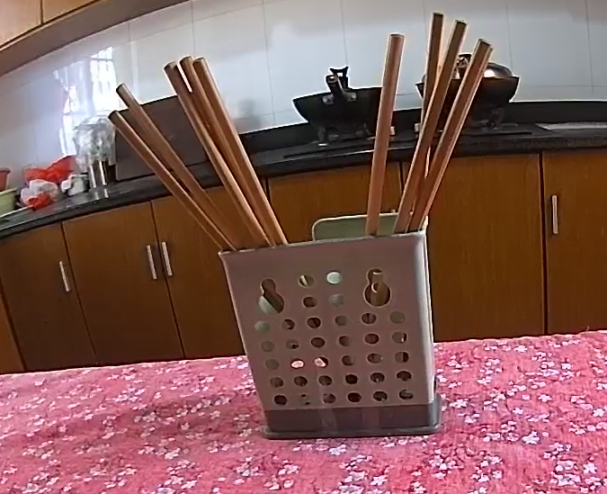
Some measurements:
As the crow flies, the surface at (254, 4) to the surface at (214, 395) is 190 cm.
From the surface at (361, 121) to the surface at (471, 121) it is 33 cm.
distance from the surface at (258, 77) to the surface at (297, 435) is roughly 188 cm
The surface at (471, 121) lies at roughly 163 cm from the camera.
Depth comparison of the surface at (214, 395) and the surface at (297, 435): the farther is the surface at (214, 395).
